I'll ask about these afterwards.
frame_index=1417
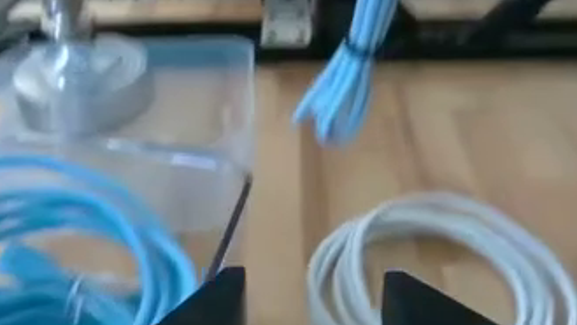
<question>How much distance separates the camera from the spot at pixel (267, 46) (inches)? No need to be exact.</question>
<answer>Roughly 23 inches from the viewpoint.</answer>
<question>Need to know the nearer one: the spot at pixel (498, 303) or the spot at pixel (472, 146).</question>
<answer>Looks like the spot at pixel (498, 303).</answer>
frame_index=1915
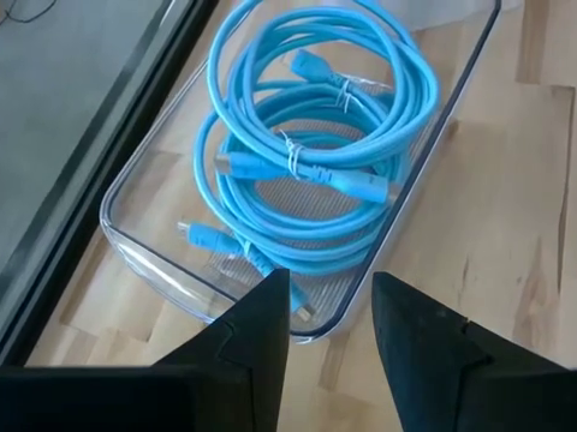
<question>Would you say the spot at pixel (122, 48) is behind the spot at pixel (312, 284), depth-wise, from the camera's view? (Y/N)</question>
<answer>Y</answer>
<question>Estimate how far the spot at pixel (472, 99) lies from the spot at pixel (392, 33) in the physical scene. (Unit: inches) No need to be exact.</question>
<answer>Close to 4 inches.</answer>
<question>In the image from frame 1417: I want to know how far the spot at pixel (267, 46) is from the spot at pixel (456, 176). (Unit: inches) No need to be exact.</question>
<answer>Approximately 10 inches.</answer>
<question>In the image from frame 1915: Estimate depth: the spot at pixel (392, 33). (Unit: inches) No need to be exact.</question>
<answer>Approximately 11 inches.</answer>
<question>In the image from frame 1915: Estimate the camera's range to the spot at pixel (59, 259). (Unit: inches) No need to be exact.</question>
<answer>That's 13 inches.</answer>
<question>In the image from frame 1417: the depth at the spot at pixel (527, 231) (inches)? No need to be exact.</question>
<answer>15 inches, roughly.</answer>
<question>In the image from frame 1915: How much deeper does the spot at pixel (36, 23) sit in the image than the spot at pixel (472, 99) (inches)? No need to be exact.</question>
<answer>Just about 79 inches.</answer>
